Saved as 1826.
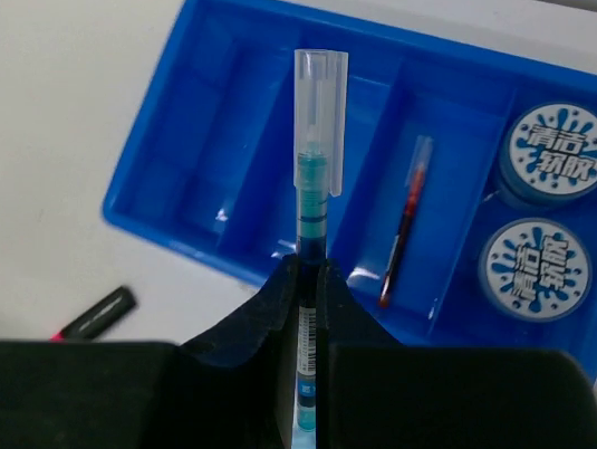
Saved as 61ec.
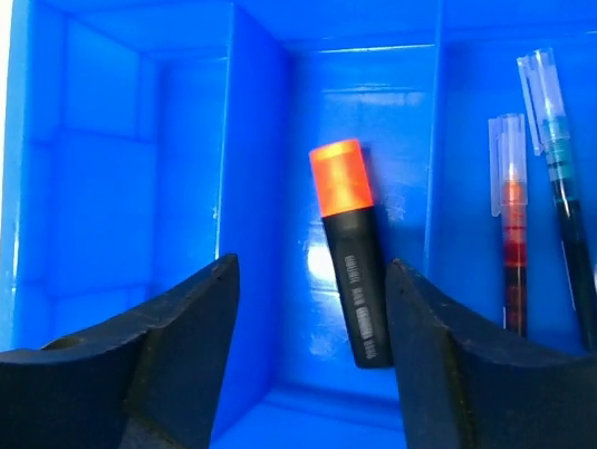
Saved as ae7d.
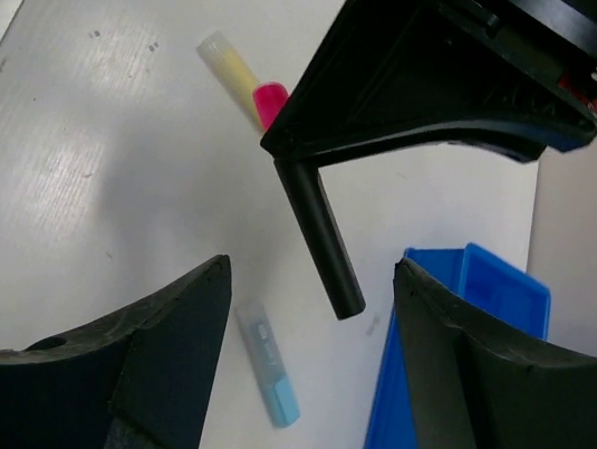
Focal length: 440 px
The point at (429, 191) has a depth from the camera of 53.7 cm.
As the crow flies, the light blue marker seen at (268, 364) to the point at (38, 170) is 22.9 cm.
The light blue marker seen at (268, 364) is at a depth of 38.0 cm.
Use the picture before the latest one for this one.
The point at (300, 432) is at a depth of 19.2 cm.
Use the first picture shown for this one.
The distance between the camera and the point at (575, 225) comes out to 27.6 cm.
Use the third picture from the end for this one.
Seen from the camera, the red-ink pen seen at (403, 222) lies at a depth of 34.5 cm.
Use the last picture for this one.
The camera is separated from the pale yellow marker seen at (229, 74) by 37.5 cm.
